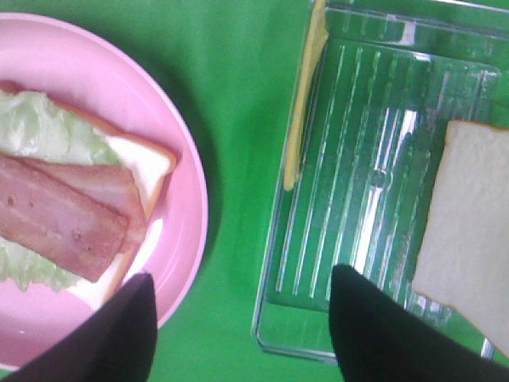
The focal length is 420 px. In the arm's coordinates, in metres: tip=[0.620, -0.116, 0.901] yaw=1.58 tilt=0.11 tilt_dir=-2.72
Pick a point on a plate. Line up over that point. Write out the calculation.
Plate: pixel (42, 53)
Spot straight below the gripper: (242, 172)
Error right in the image ≈ -0.118 m
Error up in the image ≈ 0.071 m
Image right, in the arm's axes = (cos(yaw), sin(yaw)) = (cos(1.58), sin(1.58)) = (-0.009, 1.000)
Image up, in the arm's axes = (-sin(yaw), cos(yaw)) = (-1.000, -0.009)
Move = error right * image right + error up * image up = -0.118 * (-0.009, 1.000) + 0.071 * (-1.000, -0.009) = (-0.070, -0.119) m
Goal = tip + move = (0.620, -0.116) + (-0.070, -0.119) = (0.550, -0.235) m
Distance to move = sqrt((-0.070)^2 + (-0.119)^2) = 0.138 m
Lined up before moving (within 0.02 m)? 0.138 >= 0.02, so no
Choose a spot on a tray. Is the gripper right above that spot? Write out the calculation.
Tray: pixel (400, 71)
Spot straight below the gripper: (242, 172)
Error right in the image ≈ 0.097 m
Error up in the image ≈ 0.063 m
Image right, in the arm's axes = (cos(yaw), sin(yaw)) = (cos(1.58), sin(1.58)) = (-0.009, 1.000)
Image up, in the arm's axes = (-sin(yaw), cos(yaw)) = (-1.000, -0.009)
Move = error right * image right + error up * image up = 0.097 * (-0.009, 1.000) + 0.063 * (-1.000, -0.009) = (-0.064, 0.096) m
Goal = tip + move = (0.620, -0.116) + (-0.064, 0.096) = (0.556, -0.020) m
Distance to move = sqrt((-0.064)^2 + 0.096^2) = 0.115 m
Lined up (within 0.02 m)? 0.115 >= 0.02, so no
